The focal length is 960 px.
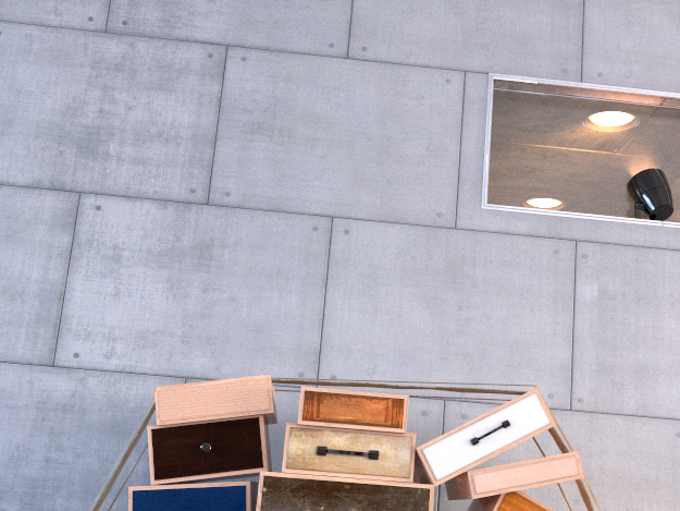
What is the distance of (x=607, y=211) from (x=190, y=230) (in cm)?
174

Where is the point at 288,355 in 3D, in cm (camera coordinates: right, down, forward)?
(-20, 39, 375)

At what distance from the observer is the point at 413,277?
3845mm

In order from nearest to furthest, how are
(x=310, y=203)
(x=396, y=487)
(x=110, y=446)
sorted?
(x=396, y=487), (x=110, y=446), (x=310, y=203)

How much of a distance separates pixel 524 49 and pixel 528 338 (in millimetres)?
1251

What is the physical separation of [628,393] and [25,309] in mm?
2372

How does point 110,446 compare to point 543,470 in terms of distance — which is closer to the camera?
point 543,470

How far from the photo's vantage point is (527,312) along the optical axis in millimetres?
3825

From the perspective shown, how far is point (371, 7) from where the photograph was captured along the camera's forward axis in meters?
4.14

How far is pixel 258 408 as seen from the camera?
9.79 feet

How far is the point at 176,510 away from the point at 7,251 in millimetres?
1425

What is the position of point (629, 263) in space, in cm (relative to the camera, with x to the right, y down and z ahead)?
(119, 3, 389)

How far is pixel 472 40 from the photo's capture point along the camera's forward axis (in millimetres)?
4120

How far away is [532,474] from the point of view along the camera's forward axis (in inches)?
114

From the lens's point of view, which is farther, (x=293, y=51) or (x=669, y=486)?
(x=293, y=51)

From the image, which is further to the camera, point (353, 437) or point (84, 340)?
point (84, 340)

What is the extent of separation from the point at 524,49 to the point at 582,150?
19.6 inches

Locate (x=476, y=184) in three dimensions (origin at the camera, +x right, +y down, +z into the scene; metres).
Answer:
(0.56, -0.29, 3.95)

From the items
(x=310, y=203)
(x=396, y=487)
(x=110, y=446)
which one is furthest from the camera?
(x=310, y=203)

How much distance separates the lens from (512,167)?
409 cm

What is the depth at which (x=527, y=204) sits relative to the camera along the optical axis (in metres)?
4.05

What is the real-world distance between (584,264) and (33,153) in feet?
7.42

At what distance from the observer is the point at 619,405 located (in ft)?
12.3
